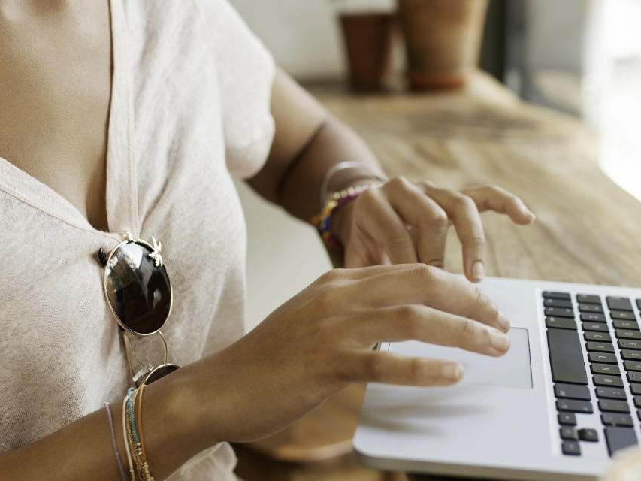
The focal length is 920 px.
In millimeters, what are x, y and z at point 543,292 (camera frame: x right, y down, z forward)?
(190, 44, 769)

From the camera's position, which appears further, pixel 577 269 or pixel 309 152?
pixel 309 152

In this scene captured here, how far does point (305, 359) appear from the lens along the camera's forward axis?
1.82 feet

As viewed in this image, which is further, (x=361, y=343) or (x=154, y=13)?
(x=154, y=13)

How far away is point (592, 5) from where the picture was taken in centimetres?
206

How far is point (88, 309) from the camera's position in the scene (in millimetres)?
678

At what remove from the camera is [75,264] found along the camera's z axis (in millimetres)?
671

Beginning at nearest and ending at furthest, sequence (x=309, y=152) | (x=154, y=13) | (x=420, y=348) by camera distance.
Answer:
(x=420, y=348)
(x=154, y=13)
(x=309, y=152)

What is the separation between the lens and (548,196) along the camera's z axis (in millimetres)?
1194

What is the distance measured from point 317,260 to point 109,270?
3.37 ft

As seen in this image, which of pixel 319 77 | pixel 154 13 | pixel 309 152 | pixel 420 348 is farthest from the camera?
pixel 319 77

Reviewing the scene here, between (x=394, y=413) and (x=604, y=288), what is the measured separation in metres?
0.31

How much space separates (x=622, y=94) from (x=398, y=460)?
2050 mm

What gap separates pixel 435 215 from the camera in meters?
0.77

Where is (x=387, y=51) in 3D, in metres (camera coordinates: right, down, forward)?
(0.15, -0.42, 2.02)

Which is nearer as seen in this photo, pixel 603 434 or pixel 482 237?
pixel 603 434

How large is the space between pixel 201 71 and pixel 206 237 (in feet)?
0.60

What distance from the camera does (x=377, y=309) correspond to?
1.85 feet

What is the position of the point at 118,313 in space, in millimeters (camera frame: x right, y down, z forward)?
(-152, 56, 710)

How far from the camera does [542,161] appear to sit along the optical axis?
1.38 meters

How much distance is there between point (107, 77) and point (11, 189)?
18 centimetres

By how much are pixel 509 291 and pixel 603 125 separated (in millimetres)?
1603

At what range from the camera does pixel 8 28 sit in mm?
730
